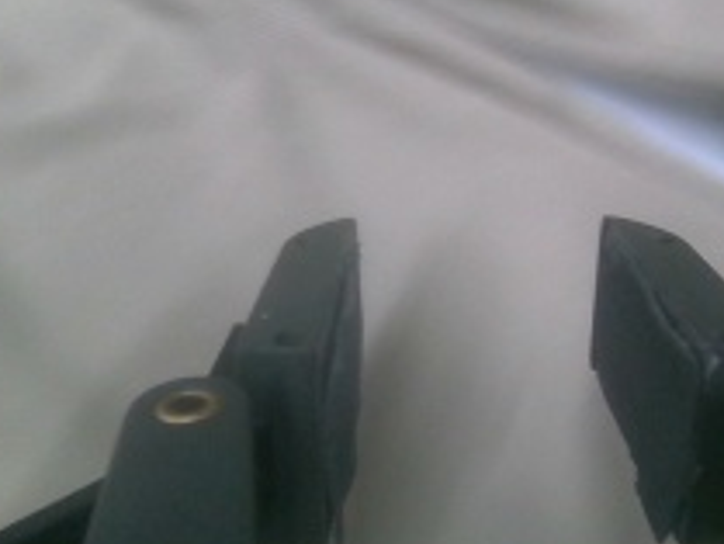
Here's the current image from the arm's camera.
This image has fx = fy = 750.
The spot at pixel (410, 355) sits 13.0 centimetres from the camera.
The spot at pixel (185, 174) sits 14.2 centimetres from the camera.
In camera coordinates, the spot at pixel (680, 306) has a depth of 7.6 centimetres.
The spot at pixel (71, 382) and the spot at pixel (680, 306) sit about 9.6 centimetres from each other.
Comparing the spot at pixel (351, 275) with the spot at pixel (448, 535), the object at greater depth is the spot at pixel (448, 535).
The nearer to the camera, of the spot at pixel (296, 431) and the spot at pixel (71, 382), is the spot at pixel (296, 431).
